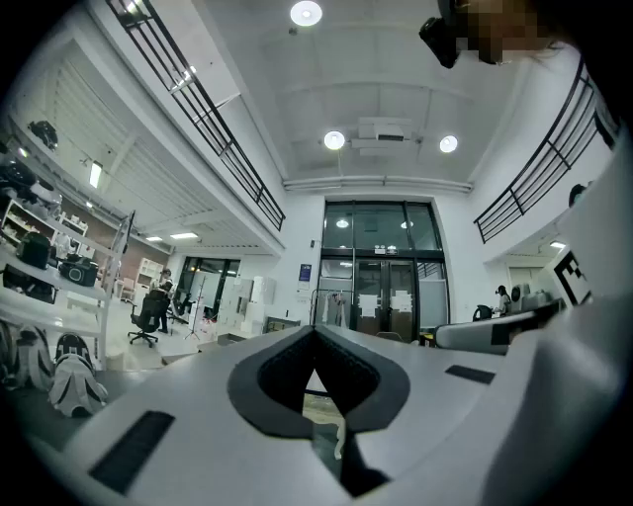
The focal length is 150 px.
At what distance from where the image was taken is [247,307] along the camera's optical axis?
316.6 centimetres

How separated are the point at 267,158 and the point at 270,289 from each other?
338.3cm

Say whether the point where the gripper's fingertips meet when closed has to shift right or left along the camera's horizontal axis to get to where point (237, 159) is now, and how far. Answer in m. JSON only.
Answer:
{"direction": "left", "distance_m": 1.351}

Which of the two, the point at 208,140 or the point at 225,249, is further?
the point at 225,249

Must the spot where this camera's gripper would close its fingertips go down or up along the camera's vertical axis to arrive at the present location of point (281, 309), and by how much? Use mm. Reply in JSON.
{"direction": "down", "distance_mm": 1275}

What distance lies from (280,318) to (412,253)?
3.645m

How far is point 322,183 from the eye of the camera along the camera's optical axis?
4246 mm

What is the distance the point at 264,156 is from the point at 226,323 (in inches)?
169.44

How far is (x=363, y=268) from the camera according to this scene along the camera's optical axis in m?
3.695

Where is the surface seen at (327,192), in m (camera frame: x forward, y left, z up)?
(4.442, -0.502, 1.963)

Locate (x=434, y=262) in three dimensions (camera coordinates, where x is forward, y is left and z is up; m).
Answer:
(3.363, -3.314, -0.203)

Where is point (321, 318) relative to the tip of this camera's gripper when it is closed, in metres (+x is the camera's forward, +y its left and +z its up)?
(3.274, -0.233, -1.469)

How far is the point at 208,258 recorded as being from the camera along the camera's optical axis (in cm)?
493.6

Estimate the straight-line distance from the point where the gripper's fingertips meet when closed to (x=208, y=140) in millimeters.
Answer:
2797

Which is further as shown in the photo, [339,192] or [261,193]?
[339,192]

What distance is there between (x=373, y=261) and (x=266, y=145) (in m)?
4.108

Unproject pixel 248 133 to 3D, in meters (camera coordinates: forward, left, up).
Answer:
(2.607, 1.384, 2.668)

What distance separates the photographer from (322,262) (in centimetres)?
398.0

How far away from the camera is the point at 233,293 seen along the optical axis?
344.0cm

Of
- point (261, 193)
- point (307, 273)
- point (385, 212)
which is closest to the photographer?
point (261, 193)

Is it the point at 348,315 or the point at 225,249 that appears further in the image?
the point at 225,249

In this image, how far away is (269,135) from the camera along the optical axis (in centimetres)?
303.3

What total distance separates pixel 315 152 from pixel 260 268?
149.18 inches

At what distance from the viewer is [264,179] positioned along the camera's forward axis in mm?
3405

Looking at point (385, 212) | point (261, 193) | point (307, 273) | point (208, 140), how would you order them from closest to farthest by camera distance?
1. point (208, 140)
2. point (261, 193)
3. point (307, 273)
4. point (385, 212)

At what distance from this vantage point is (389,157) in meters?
3.712

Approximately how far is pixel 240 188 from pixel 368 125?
3.293 m
